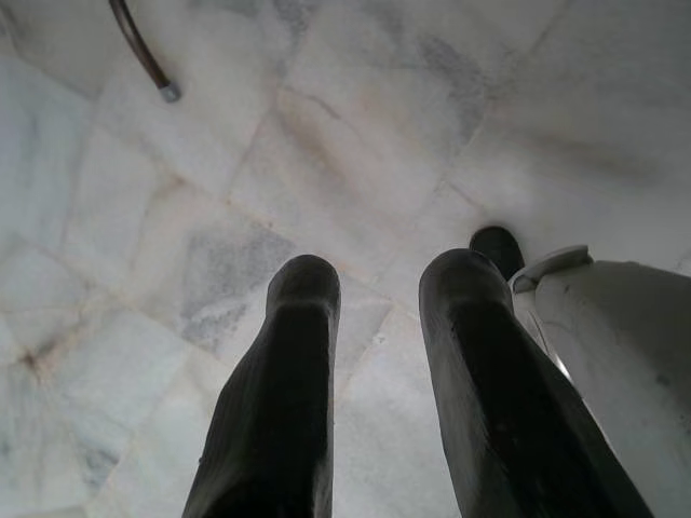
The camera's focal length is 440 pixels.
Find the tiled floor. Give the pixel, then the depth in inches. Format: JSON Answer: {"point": [324, 140], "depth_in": 24.3}
